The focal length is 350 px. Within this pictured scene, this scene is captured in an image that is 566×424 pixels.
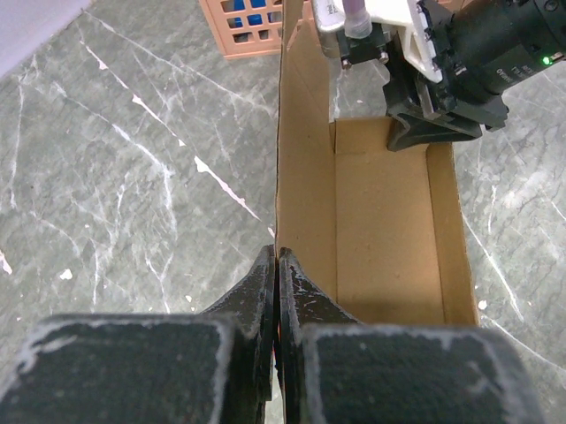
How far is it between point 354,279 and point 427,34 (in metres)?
0.20

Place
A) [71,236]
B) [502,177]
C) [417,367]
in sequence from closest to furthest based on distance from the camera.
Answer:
[417,367] → [502,177] → [71,236]

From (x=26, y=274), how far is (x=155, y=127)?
0.20 metres

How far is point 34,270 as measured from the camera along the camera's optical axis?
0.36 meters

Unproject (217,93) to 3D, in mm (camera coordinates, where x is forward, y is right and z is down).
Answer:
(386, -72, -135)

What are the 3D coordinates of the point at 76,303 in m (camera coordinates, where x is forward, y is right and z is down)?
(0.344, -0.206, 0.089)

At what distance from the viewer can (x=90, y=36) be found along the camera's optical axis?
0.43 meters

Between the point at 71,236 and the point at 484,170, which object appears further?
the point at 71,236

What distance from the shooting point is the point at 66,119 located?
0.40 meters

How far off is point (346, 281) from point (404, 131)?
0.14 meters

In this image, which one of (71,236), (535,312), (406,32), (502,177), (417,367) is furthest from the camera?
(71,236)

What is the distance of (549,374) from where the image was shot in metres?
0.28

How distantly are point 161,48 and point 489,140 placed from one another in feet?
1.24

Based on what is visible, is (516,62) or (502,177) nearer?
(516,62)

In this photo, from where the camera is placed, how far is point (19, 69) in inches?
17.11

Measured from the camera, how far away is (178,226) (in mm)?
351

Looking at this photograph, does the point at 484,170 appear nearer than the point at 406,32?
No

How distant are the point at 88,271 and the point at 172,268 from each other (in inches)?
3.57

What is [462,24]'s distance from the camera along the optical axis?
195 mm

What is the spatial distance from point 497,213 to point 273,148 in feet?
0.72

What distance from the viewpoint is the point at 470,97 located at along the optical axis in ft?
0.68

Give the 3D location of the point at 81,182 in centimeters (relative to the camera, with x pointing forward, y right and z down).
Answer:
(37.9, -22.1, -3.5)

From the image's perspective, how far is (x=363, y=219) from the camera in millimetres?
322
